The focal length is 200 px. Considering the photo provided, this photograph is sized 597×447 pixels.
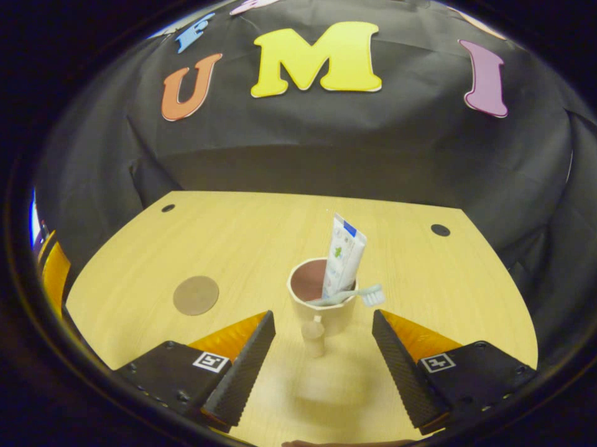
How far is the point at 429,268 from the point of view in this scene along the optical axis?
0.315 m

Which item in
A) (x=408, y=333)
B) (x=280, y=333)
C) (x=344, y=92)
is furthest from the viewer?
(x=344, y=92)

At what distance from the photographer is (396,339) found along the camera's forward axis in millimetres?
88

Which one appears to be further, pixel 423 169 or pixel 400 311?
pixel 423 169

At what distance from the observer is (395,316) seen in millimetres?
117

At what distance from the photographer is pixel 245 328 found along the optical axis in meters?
0.115

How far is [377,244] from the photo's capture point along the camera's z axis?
39.8 cm

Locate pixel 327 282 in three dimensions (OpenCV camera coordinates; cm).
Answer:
(3.3, 8.0, 22.8)

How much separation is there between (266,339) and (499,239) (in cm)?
80.4

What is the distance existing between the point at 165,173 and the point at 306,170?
0.638 meters

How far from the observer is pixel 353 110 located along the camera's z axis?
1.364ft

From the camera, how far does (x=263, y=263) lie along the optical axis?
0.380 m

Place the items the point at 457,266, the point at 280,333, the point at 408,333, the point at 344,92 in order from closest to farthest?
the point at 408,333 < the point at 280,333 < the point at 457,266 < the point at 344,92

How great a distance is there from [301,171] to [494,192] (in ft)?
2.019

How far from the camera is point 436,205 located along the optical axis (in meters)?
0.514

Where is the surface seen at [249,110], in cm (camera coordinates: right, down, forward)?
(-15.6, -37.1, 48.7)

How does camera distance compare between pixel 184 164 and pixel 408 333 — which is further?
pixel 184 164

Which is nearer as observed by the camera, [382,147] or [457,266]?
[457,266]

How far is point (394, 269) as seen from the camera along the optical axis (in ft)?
1.080

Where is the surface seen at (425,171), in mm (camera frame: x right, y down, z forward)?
(344, -169, 455)

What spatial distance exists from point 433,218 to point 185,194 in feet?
2.946

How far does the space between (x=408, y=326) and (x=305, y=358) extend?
0.183 metres

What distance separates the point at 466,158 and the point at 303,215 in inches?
19.58
